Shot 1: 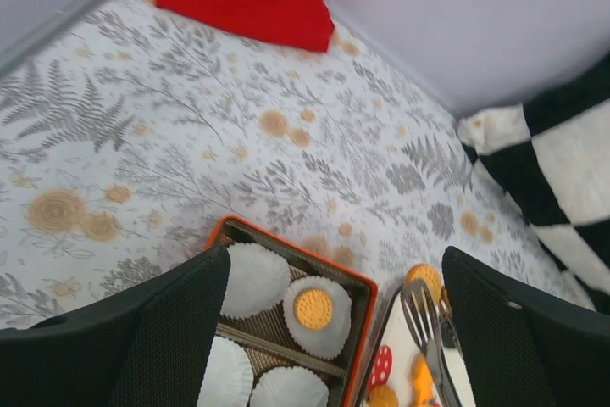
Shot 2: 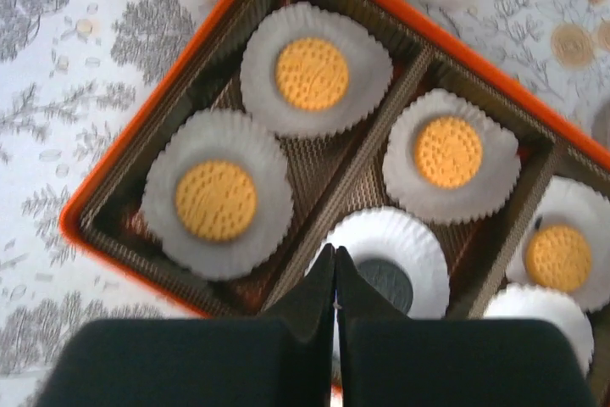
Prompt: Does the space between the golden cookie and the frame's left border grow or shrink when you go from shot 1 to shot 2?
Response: shrink

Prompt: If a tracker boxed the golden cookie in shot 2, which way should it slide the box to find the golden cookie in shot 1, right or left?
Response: right

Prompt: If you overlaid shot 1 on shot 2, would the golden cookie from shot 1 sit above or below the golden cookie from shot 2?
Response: below

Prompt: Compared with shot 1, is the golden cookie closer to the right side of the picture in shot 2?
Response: no

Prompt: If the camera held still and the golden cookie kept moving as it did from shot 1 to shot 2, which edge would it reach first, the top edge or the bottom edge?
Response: the top edge

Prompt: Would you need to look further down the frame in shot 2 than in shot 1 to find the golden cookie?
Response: no

